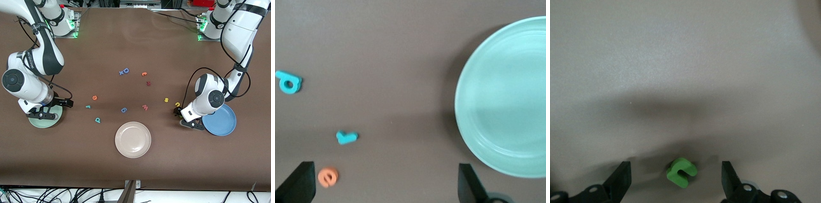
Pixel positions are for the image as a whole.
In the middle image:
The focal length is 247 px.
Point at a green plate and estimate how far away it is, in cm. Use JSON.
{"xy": [530, 97], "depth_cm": 31.0}
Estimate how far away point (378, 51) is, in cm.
30.7
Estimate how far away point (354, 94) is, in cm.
31.8
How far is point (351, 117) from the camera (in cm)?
32.4
